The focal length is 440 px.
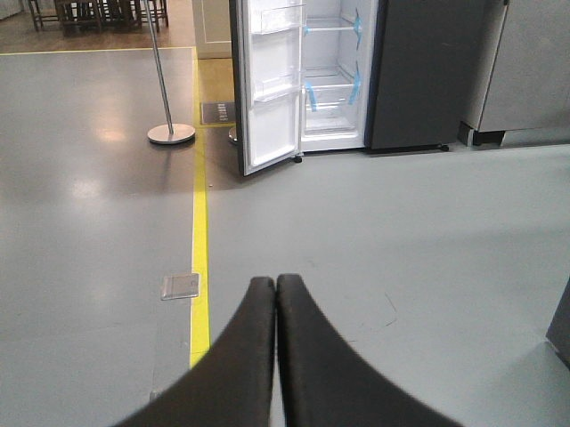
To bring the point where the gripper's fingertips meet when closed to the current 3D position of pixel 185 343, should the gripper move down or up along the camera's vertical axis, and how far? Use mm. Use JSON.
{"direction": "down", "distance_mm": 387}

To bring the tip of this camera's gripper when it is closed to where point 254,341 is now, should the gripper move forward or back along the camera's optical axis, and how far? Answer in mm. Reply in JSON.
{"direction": "back", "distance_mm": 38}

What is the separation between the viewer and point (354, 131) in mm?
2340

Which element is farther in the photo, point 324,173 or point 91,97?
point 91,97

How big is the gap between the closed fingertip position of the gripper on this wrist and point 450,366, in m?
1.217

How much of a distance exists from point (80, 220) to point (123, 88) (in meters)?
1.970

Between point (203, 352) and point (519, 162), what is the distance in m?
1.817

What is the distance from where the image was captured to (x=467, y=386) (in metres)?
1.113

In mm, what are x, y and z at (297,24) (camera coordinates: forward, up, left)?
(1859, 722, -100)

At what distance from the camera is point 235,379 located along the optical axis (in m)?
0.070

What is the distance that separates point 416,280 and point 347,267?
22.6cm

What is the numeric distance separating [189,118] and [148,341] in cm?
185.0

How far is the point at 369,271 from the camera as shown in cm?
149.9

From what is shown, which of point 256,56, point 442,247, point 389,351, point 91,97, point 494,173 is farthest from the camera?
point 91,97

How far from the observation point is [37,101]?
3.233m

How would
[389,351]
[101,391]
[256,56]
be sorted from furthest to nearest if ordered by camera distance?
[256,56] → [389,351] → [101,391]

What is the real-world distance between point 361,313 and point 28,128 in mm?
2410

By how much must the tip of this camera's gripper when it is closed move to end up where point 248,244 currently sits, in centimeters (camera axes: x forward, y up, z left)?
(152.5, -15.3, 9.5)

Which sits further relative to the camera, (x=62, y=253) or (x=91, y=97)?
(x=91, y=97)

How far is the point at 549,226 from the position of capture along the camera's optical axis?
170.8 centimetres

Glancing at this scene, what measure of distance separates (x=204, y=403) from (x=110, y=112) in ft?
10.463

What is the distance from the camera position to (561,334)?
3.869ft

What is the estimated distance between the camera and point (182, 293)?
1.421m

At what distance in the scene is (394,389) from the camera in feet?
0.217

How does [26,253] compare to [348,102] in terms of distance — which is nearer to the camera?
[26,253]

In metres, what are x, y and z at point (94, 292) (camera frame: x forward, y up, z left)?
(1.436, -0.314, 0.581)

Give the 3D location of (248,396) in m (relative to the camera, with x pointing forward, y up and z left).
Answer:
(0.065, -0.029, 0.004)
